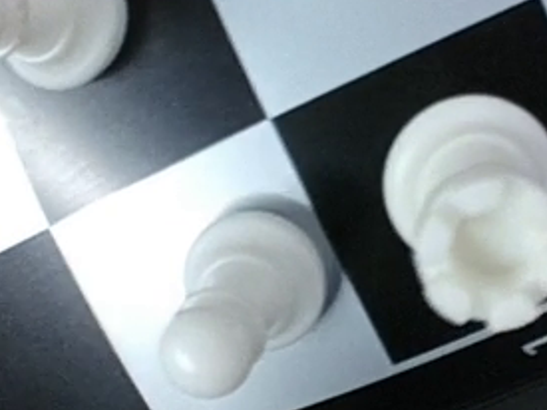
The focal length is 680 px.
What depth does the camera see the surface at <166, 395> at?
approximately 8.5 centimeters
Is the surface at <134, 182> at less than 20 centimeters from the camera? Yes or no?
yes
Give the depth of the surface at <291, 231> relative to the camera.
approximately 7.1 centimeters
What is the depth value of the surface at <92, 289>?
approximately 8.3 centimeters
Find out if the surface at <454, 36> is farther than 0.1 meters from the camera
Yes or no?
no
